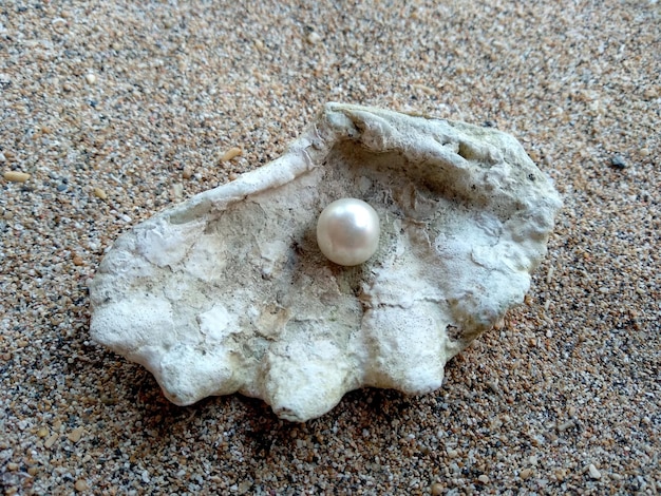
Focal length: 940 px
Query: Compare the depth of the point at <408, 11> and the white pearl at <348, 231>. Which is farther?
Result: The point at <408, 11>.
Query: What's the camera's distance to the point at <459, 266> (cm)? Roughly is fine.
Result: The point at <459, 266> sits about 16 cm away.
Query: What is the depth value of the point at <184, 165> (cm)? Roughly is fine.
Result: About 18 cm from the camera.
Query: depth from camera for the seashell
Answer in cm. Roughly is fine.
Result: Approximately 16 cm.
